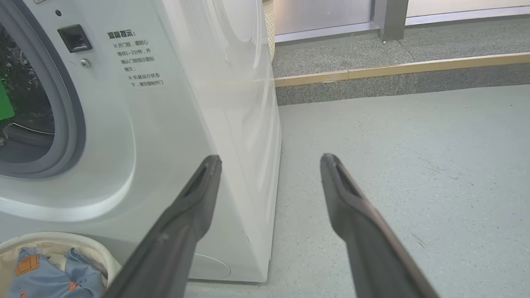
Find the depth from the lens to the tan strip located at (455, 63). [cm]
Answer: 82.8 centimetres.
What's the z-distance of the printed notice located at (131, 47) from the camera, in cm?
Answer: 19.5 centimetres.
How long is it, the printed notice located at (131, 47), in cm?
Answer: 4.9 centimetres.
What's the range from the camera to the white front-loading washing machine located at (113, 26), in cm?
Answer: 18.6 centimetres.
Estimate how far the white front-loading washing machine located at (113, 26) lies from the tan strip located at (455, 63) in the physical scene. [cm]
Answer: 98.8 centimetres.
